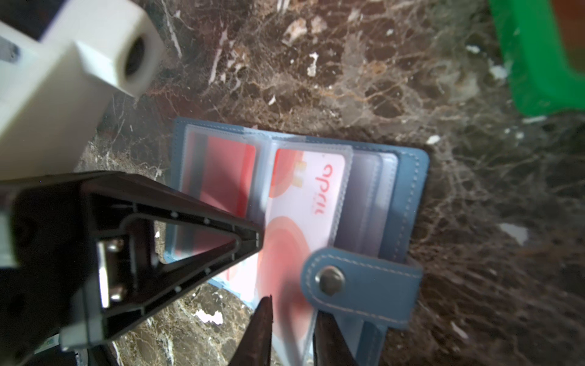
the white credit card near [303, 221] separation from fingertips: 1.4in
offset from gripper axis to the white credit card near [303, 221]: right: 0.3in and up: 1.1in
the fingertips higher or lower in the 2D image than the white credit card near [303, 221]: lower
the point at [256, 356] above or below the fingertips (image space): below
